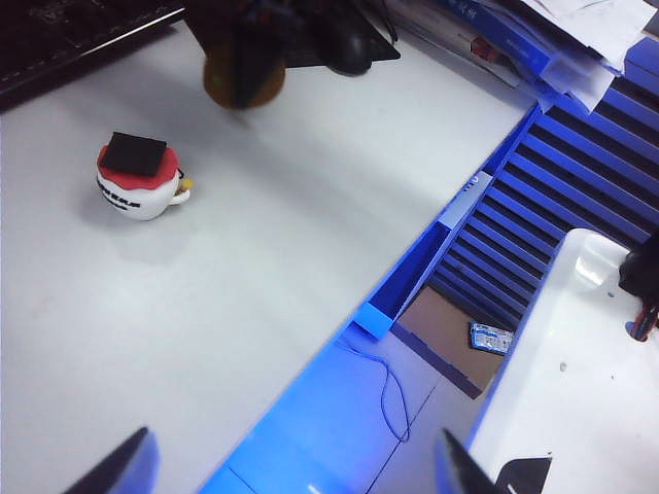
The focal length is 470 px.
Q1. i need the depth for the spot at pixel (226, 362)
Reply in plain English.
A1. Depth: 0.297 meters.

Q2. What's the depth of the spot at pixel (485, 201) in this frame? Reply in plain English.
A2. The spot at pixel (485, 201) sits about 1.094 meters away.

Q3. How far is it from the spot at pixel (226, 362) over to the spot at pixel (615, 63)? Reply in plain English.
A3. 0.551 meters or so.

Q4. In this image, which is closer: the spot at pixel (601, 131) or the spot at pixel (615, 63)? Reply in plain English.
A4. The spot at pixel (615, 63).

